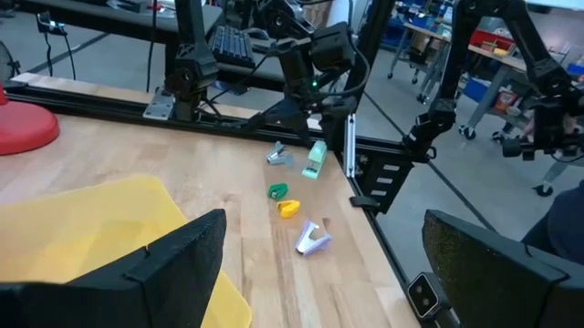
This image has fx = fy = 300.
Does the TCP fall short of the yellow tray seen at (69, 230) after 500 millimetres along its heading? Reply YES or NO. NO
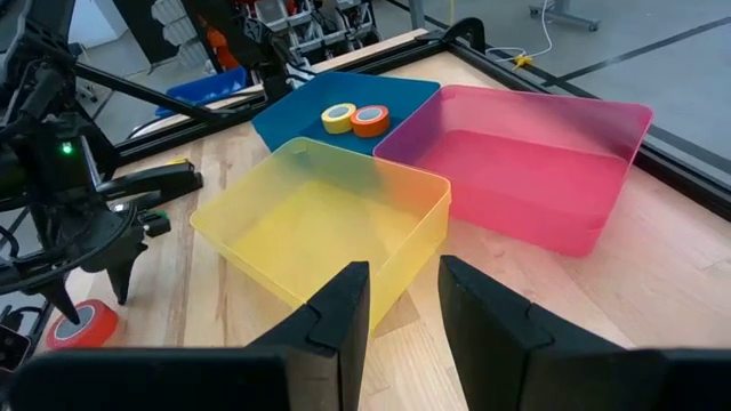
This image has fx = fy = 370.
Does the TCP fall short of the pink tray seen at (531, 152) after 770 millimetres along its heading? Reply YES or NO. NO
